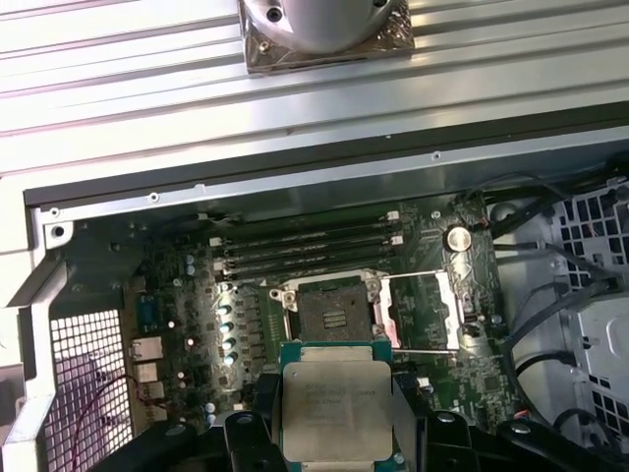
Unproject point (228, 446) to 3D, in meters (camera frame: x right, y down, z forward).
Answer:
(-0.020, 0.051, 0.095)

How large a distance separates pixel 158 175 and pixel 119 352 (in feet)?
0.552

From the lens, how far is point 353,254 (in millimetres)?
331

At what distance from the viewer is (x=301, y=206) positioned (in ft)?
1.019

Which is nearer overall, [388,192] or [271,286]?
[388,192]

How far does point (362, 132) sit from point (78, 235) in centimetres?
25.1

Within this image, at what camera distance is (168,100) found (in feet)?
1.222

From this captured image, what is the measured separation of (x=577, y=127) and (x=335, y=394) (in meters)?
0.169

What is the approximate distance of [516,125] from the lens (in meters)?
0.187

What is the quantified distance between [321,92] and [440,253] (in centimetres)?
18.5

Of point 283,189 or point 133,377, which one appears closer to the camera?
point 283,189

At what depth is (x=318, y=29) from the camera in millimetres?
332

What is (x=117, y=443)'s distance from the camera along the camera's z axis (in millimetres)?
268

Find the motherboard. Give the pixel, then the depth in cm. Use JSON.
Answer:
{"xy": [177, 325], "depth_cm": 33.0}

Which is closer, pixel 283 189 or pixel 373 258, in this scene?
pixel 283 189

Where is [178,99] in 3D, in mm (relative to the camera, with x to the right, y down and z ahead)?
(-128, -135, 372)

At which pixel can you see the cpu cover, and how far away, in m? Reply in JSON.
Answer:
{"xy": [422, 309], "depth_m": 0.328}

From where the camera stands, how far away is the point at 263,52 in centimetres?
36.2

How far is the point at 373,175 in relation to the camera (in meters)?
0.189
